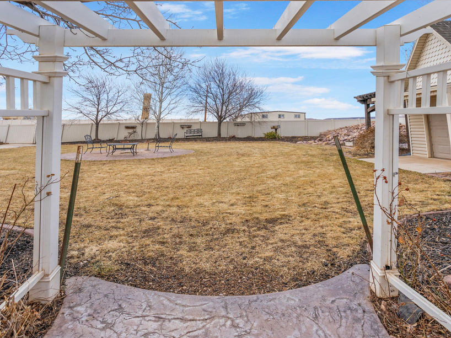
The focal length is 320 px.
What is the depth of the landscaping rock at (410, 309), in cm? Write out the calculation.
Endpoints: (399, 293), (423, 312)
True size: about 20.8 cm
Size in pixels = sqrt((423 - 399)^2 + (312 - 293)^2) = 31 px
Distance = focal length * true size / size in pixels = 320 * 20.8 / 31 = 214.7 cm
